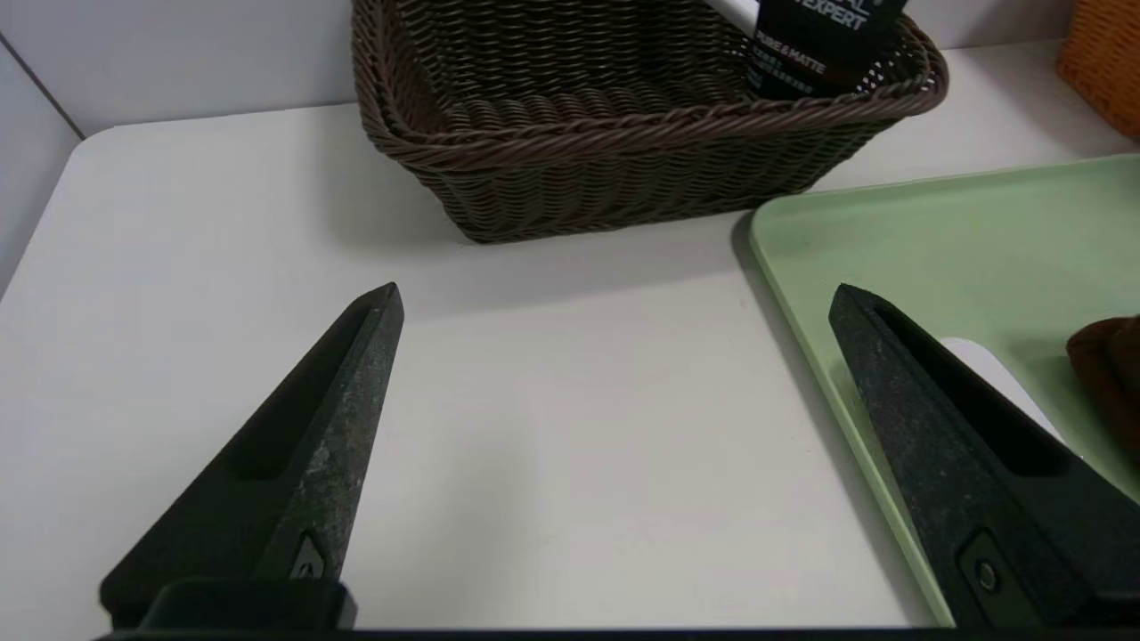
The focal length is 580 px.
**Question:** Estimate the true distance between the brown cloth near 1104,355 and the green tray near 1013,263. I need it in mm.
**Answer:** 81

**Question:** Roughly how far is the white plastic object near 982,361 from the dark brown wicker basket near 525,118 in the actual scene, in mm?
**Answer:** 304

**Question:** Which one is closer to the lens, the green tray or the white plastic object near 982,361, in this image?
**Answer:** white plastic object

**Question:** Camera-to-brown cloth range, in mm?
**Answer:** 275

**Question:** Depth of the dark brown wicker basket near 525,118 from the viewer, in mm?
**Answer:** 398

